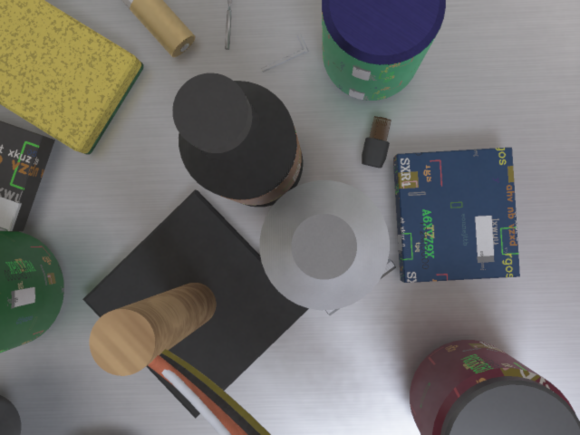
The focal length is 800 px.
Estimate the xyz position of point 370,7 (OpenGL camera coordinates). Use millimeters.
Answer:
(42, 111, -420)

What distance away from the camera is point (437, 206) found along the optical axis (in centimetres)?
50.9

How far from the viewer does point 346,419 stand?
1.763 feet

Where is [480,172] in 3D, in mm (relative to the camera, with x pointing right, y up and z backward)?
(122, 29, -508)

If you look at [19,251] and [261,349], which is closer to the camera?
[19,251]

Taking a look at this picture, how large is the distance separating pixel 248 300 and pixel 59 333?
0.135m

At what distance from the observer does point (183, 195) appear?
1.790ft

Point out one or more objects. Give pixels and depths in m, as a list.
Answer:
- plug (376, 143): 0.528 m
- can (377, 43): 0.420 m
- bottle (324, 245): 0.362 m
- box (456, 215): 0.508 m

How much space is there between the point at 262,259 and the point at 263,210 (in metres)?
0.130

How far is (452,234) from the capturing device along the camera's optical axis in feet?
1.666

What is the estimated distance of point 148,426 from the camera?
54.3 centimetres

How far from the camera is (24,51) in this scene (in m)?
0.527

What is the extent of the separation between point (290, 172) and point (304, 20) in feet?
0.512

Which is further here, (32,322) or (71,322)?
(71,322)

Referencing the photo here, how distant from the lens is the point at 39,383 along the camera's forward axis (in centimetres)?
54.7

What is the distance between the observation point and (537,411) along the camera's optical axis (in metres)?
0.396

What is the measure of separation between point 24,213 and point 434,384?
29.3cm

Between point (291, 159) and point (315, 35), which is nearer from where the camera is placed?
point (291, 159)
